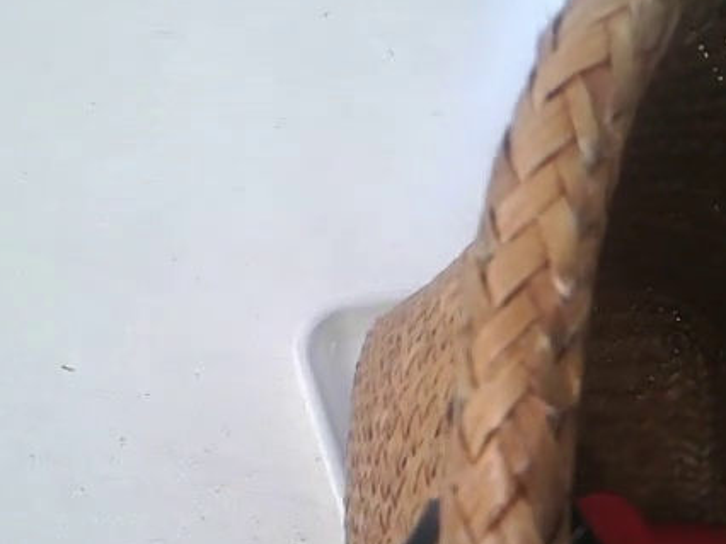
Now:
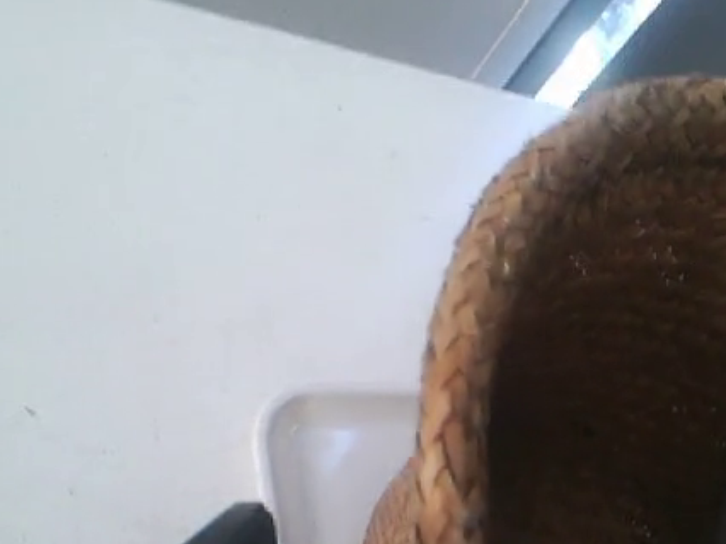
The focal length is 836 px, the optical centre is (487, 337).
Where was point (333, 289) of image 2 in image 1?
[352, 198]
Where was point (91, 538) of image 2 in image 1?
[149, 481]
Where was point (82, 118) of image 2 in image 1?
[62, 61]
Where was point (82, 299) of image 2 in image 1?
[97, 247]
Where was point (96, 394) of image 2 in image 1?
[129, 340]
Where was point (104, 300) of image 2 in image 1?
[120, 245]
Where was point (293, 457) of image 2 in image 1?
[339, 374]
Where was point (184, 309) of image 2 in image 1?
[203, 242]
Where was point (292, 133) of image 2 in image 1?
[282, 42]
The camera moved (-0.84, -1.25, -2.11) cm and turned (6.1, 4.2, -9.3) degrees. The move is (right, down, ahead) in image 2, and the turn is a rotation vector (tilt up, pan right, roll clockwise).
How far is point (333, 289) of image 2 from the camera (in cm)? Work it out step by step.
In image 1: (352, 198)
Lens distortion: small
Corrected for the turn = (352, 198) rotated by (-6.1, -4.2, 9.3) degrees = (308, 262)
Disparity in y = 262 - 289 = -27 px
Pixels from centre = 262 - 337 = -75 px
Depth = (focal length · move down - pixels from centre · move ahead) / disparity = (836 · (-1.25) - (-75) · (-2.11)) / (-27) = (-1045 - 158.25) / (-27) = -1203.25 / (-27) = 44.6 cm
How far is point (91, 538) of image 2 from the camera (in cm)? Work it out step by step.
In image 1: (149, 481)
Lens distortion: small
Corrected for the turn = (149, 481) rotated by (-6.1, -4.2, 9.3) degrees = (40, 515)
Disparity in x = 40 - 91 = -51 px
Pixels from centre = 40 - 487 = -447 px
Depth = (focal length · move right - pixels from centre · move ahead) / disparity = (836 · (-0.84) - (-447) · (-2.11)) / (-51) = (-702.24 - 943.17) / (-51) = -1645.41 / (-51) = 32.3 cm
